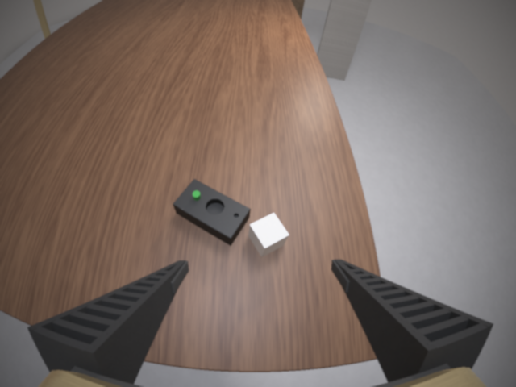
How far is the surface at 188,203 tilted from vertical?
90°.
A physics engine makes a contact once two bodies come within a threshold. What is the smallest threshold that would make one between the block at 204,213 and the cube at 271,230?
1 cm.
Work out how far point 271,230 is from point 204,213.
7 cm.
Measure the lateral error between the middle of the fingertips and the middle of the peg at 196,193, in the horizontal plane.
12 cm.
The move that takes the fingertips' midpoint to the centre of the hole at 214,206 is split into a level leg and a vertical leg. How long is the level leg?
10 cm.
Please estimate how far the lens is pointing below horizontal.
57°.
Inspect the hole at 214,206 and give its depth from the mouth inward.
1 cm.
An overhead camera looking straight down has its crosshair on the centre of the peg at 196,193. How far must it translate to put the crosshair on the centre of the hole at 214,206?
2 cm.
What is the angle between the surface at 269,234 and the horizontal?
0°.
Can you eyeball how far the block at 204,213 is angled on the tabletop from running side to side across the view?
29°.
